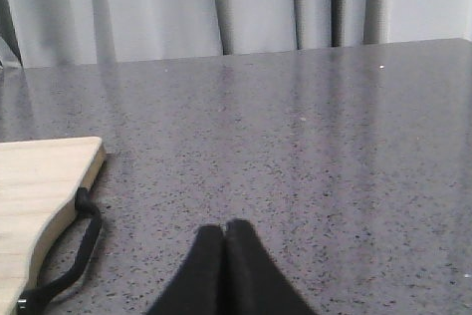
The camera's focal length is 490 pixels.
[request] What left/right and up/down correction puts the black handle at pixel column 34, row 299 dead ahead of the jaws?
1: left by 9.1 cm; down by 8.6 cm
2: right by 9.1 cm; up by 8.6 cm
3: right by 9.1 cm; down by 8.6 cm
4: left by 9.1 cm; up by 8.6 cm
[reply] 1
[request] Does the TCP fall short of the black handle at pixel column 34, row 299 after 4.7 cm along its heading?
1: Yes
2: No
[reply] 1
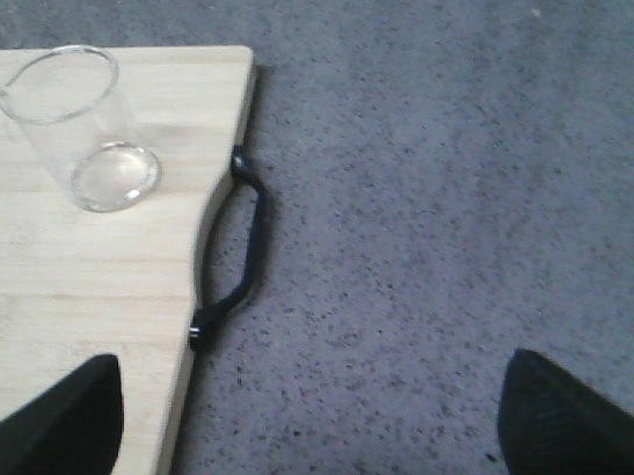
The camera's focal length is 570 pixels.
[request] Does the TCP fall short of the black handle at pixel column 206, row 319 after 5 cm along its heading?
1: Yes
2: No
[reply] 1
